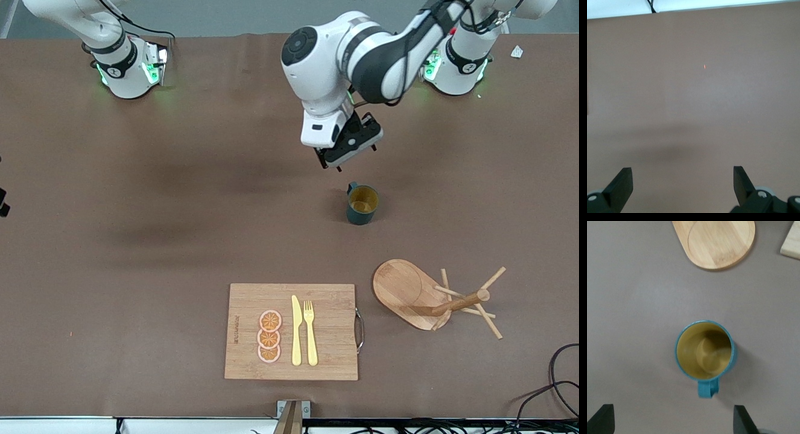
### Does the robot need to move its hand up or down, as its camera sees things, to point at the cup near (704, 349)?
Up

### Quick check: fingertips to the cup near (704, 349), along the approach axis, how far?
20.6 centimeters

### The cup near (704, 349) sits on which side of the fingers, left or right?
Right

